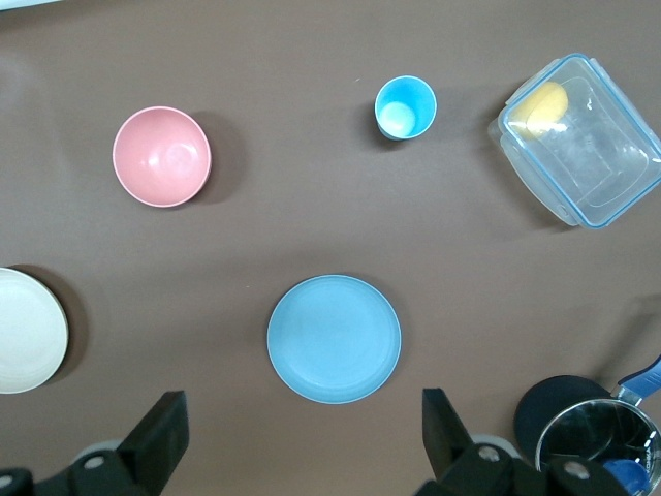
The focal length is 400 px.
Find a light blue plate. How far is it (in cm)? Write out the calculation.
Pixel: (334, 341)
Endpoints: (268, 339), (400, 339)
Size in the image = 400 - 268 = 132 px
Actual size ~ 20.2 cm
Distance from the camera = focal length * actual size / size in the image = 400 * 20.2 / 132 = 61.2 cm
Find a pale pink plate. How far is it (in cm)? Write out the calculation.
Pixel: (161, 152)
Endpoints: (126, 121), (196, 191)
Size in the image = sqrt((196 - 126)**2 + (191 - 121)**2) = 99 px
Actual size ~ 13.2 cm
Distance from the camera = focal length * actual size / size in the image = 400 * 13.2 / 99 = 53.3 cm
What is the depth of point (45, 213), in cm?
61.5
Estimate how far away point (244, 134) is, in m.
0.592
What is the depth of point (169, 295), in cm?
62.2
